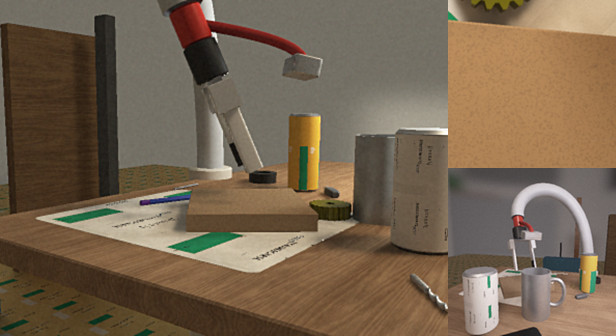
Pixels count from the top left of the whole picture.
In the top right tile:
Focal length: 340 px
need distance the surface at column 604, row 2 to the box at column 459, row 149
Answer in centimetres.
about 10.4 centimetres
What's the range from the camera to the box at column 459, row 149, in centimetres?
about 15.9 centimetres
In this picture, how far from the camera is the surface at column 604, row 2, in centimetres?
about 18.5 centimetres
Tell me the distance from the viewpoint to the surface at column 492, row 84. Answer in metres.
about 0.158 metres
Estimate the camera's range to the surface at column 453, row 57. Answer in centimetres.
about 15.4 centimetres
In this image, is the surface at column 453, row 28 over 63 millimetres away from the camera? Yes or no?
yes
